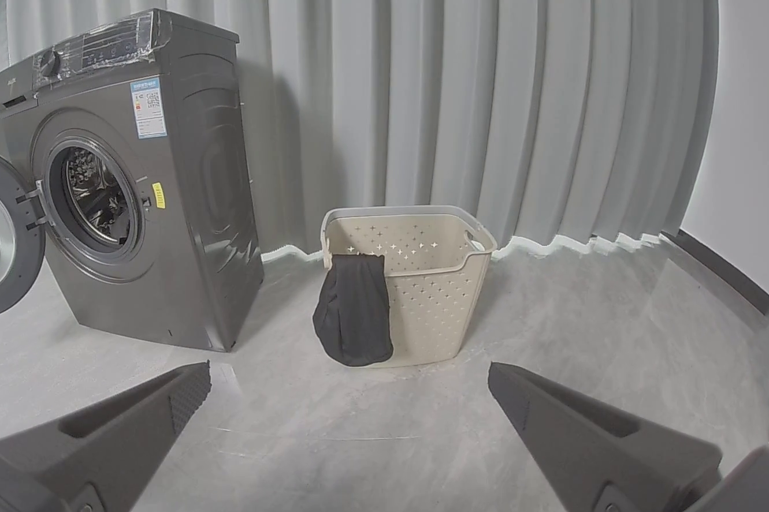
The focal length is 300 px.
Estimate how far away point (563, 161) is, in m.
1.051
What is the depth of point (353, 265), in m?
0.560
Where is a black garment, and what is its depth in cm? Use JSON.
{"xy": [351, 313], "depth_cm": 57.2}
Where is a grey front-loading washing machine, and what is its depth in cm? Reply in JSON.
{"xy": [120, 119], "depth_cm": 49.6}
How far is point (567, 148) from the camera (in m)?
1.024
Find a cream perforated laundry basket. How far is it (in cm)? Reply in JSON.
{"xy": [436, 251], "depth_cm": 85.2}
